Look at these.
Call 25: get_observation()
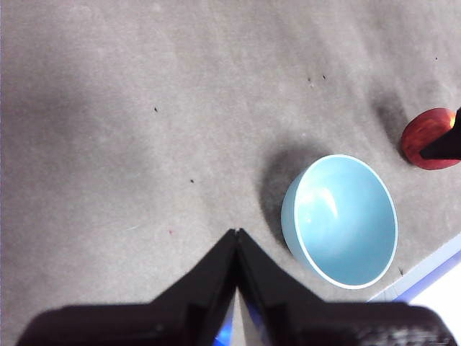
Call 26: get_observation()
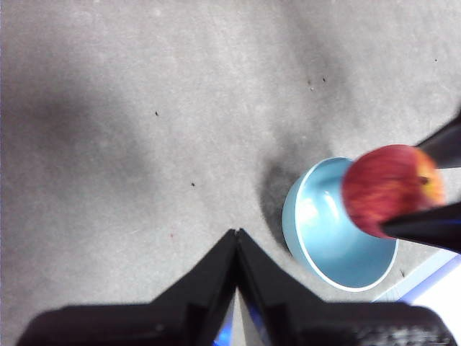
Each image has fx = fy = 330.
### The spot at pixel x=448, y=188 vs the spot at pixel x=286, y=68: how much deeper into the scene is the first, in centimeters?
Roughly 7.8 cm

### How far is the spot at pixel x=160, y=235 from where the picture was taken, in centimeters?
Roughly 27.6 cm

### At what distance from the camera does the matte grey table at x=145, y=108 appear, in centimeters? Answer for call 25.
Roughly 29.4 cm

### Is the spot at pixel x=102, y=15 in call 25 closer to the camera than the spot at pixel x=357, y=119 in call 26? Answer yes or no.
Yes

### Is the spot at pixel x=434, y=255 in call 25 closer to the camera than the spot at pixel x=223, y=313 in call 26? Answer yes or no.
No

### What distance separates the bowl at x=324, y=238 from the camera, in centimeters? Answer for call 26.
Roughly 34.4 cm

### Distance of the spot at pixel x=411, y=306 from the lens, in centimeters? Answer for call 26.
Roughly 5.6 cm

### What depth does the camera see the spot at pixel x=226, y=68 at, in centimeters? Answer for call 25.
Roughly 34.0 cm

